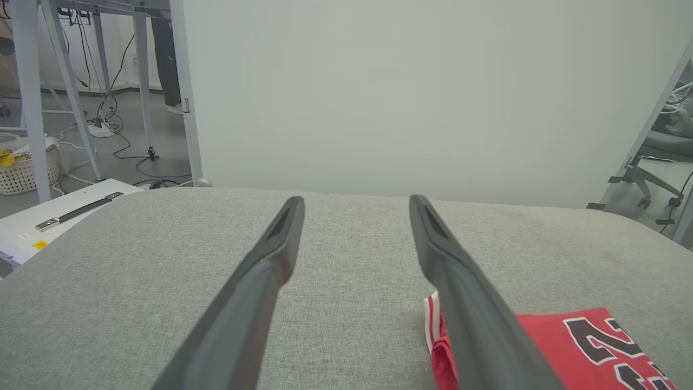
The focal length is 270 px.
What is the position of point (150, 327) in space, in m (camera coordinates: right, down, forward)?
(-0.161, 0.117, 0.210)

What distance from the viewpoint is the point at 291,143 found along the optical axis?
0.637 metres

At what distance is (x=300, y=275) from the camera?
0.277m

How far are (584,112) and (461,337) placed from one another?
0.799 metres

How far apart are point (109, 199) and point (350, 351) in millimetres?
758

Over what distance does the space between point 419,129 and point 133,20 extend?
1268mm

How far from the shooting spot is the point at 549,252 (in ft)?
1.203

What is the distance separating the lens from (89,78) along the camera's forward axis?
184.5 centimetres

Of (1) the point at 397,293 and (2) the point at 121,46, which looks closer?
(1) the point at 397,293

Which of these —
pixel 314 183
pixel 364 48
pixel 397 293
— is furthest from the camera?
pixel 314 183

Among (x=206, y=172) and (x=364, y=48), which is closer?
(x=364, y=48)

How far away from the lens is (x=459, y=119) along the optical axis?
2.018 ft

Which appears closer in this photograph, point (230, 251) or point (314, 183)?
point (230, 251)

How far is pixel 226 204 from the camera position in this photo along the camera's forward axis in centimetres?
38.7

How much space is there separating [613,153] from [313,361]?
879 mm

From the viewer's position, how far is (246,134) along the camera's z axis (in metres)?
0.626

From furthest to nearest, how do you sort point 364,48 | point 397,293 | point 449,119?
1. point 449,119
2. point 364,48
3. point 397,293

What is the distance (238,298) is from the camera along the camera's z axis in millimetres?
66

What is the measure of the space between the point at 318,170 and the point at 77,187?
3.218 ft

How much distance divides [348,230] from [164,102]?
8.252ft

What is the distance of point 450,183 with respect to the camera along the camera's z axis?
0.691 m

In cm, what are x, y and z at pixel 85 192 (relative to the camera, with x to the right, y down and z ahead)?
(-69.3, 1.5, 67.2)

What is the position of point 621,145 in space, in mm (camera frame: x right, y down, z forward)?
(711, -104, 647)
